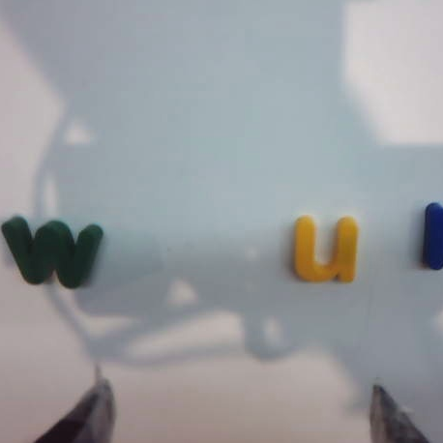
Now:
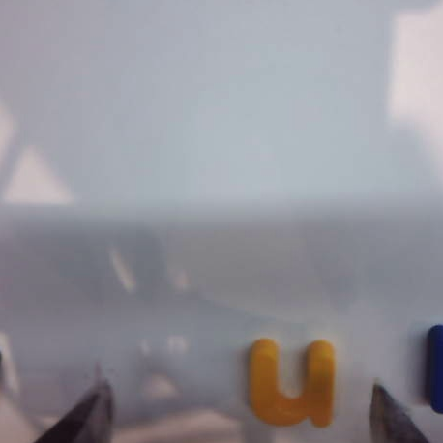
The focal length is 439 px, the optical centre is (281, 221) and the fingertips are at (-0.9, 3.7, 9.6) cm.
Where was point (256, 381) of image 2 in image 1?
[299, 248]
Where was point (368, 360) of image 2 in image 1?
[378, 232]
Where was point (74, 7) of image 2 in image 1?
out of view
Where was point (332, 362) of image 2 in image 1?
[356, 230]
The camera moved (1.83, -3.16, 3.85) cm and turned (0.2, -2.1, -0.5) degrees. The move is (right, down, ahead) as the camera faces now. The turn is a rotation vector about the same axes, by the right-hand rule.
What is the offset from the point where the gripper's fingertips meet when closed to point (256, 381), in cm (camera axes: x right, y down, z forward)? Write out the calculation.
Same point in image 1: (299, 248)
Lens distortion: small
Without the rotation = (299, 248) rotated by (-0.2, 2.1, 0.5) degrees = (315, 250)
Parallax in y = 250 - 381 = -131 px
Pixels from centre = 250 - 221 = 29 px
Depth = (focal length * move down - pixels from centre * move ahead) / parallax = (439 * (-3.16) - 29 * 3.85) / (-131) = (-1387.24 - 111.65) / (-131) = -1498.89 / (-131) = 11.4 cm
Right of the camera = (x - centre x) * depth / focal length = (256 - 281) * 11.4 / 439 = -0.6 cm
Down from the camera = (y - centre y) * depth / focal length = (381 - 221) * 11.4 / 439 = 4.2 cm
Offset = (right, down, depth) - fingertips = (-0.6, 4.2, 11.4) - (-0.9, 3.7, 9.6) = (0.3, 0.5, 1.8) cm
Between the fingers? maybe
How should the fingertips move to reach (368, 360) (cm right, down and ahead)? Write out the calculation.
Same point in image 1: (378, 232)
Lens distortion: small
Without the rotation = (378, 232) rotated by (-0.2, 2.1, 0.5) degrees = (395, 235)
Parallax in y = 235 - 360 = -125 px
Pixels from centre = 235 - 221 = 14 px
Depth = (focal length * move down - pixels from centre * move ahead) / parallax = (439 * (-3.16) - 14 * 3.85) / (-125) = (-1387.24 - 53.9) / (-125) = -1441.14 / (-125) = 11.5 cm
Right of the camera = (x - centre x) * depth / focal length = (368 - 281) * 11.5 / 439 = 2.3 cm
Down from the camera = (y - centre y) * depth / focal length = (360 - 221) * 11.5 / 439 = 3.6 cm
Offset = (right, down, depth) - fingertips = (2.3, 3.6, 11.5) - (-0.9, 3.7, 9.6) = (3.2, -0.1, 1.9) cm
Between the fingers? no
